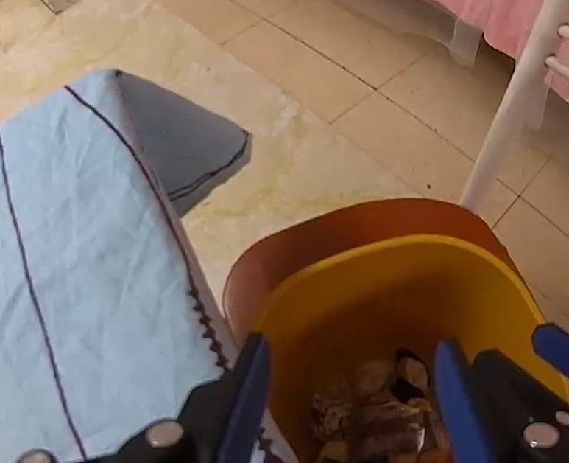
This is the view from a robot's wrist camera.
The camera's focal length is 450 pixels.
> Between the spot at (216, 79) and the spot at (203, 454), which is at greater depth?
spot at (216, 79)
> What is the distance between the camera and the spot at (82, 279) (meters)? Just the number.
0.2
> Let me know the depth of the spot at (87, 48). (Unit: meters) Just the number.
1.5
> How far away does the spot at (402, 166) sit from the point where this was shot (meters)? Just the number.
1.1
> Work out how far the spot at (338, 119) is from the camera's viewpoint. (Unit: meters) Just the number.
1.2
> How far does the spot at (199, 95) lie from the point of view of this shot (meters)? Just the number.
1.3
